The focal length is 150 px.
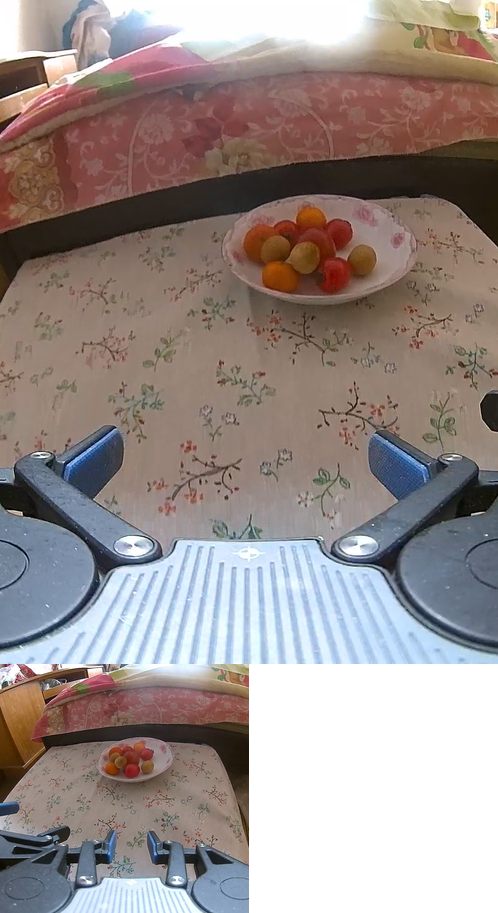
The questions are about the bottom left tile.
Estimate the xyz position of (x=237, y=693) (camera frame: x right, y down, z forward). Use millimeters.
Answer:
(319, -284, 295)

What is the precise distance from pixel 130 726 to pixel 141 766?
16.4cm

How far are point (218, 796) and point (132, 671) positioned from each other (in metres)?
0.424

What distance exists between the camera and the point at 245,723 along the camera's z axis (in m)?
0.320

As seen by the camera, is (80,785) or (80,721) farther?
(80,721)

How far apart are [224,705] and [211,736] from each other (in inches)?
4.30

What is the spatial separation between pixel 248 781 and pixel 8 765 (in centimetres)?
141.8

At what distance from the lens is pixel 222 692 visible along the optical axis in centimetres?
31.8

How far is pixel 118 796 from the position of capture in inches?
12.40

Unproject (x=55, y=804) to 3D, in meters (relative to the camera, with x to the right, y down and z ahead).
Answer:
(-0.158, 0.034, 0.328)

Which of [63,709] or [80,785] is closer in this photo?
[80,785]

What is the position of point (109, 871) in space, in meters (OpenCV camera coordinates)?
(-0.024, 0.123, 0.207)

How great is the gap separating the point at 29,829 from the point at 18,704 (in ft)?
2.697

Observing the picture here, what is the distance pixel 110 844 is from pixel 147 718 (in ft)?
1.325

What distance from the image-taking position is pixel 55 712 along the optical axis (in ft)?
1.585

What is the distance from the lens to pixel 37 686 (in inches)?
29.25

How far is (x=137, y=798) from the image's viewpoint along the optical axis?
0.981ft

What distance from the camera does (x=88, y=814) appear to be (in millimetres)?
293

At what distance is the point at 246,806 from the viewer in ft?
1.531

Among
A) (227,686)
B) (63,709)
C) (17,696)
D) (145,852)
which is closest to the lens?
(145,852)

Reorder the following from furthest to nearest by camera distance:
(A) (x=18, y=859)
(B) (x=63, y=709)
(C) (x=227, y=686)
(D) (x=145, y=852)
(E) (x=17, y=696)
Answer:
(E) (x=17, y=696), (B) (x=63, y=709), (C) (x=227, y=686), (D) (x=145, y=852), (A) (x=18, y=859)

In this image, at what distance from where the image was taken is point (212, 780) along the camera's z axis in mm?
294

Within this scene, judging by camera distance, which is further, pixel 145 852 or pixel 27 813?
pixel 27 813
